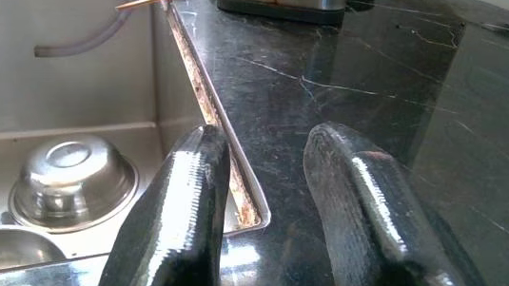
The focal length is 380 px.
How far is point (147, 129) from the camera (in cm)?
55.2
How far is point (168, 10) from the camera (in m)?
0.34
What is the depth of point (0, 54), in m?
0.47
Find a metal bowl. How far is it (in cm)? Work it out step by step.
Position in the image: (76, 181)
Opposite edges: (15, 183), (137, 183)
Span in the image = 137 - 15 = 122 px
Physical span ~ 13.4 cm
Distance from the camera = focal length * physical span / span in the image = 380 * 13.4 / 122 = 41.7 cm
